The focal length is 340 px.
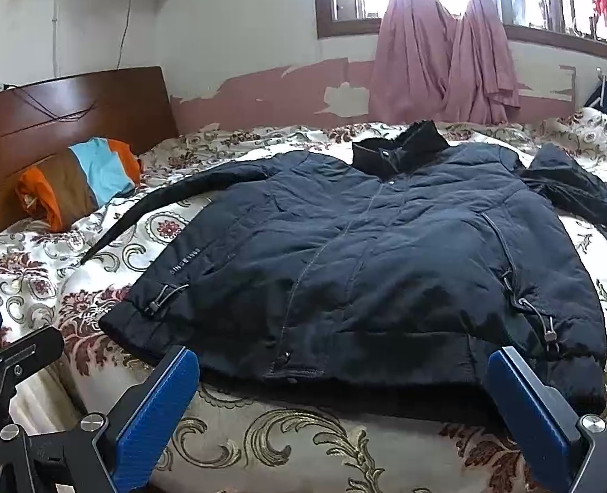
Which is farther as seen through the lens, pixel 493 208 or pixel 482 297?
pixel 493 208

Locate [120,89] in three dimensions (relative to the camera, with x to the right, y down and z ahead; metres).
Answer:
(-0.867, -0.719, 1.310)

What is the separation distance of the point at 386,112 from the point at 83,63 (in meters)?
1.414

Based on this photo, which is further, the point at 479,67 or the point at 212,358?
the point at 479,67

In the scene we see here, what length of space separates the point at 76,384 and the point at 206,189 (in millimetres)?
389

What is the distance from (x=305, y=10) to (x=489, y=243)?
1583mm

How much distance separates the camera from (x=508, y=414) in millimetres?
81

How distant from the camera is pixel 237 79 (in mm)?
1584

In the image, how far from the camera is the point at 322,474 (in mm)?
203

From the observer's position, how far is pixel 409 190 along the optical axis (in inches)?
20.37

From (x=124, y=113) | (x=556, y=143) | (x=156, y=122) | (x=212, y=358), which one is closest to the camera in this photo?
(x=212, y=358)

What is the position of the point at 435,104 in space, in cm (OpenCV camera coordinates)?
(57.4, -64.0, 135.7)

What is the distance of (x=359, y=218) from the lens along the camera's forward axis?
430mm

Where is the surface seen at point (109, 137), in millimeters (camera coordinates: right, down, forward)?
(-848, -465, 1259)

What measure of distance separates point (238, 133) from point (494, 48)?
47.54 inches

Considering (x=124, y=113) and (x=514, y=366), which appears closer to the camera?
(x=514, y=366)

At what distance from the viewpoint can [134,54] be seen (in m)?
1.412

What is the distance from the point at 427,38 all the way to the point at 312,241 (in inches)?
53.23

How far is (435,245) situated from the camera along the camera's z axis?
23.5 cm

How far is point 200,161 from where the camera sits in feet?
4.544

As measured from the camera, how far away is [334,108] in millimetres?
1537

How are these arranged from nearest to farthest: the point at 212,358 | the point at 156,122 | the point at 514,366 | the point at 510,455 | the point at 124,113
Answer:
the point at 514,366, the point at 510,455, the point at 212,358, the point at 124,113, the point at 156,122

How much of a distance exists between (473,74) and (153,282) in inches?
58.26
